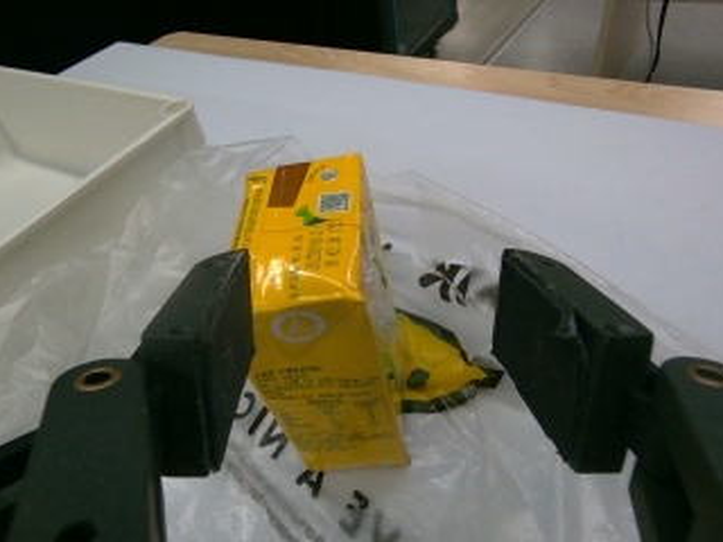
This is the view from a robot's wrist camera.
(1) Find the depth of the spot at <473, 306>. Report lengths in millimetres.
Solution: 214 millimetres
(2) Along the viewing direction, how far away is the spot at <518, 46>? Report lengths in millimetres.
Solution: 1671 millimetres
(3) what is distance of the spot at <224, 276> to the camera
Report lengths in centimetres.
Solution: 8.7 centimetres
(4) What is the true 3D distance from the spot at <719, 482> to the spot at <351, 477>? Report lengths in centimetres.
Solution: 16.1 centimetres
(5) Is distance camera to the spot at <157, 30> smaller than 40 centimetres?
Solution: no
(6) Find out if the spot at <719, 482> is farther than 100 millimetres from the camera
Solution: no
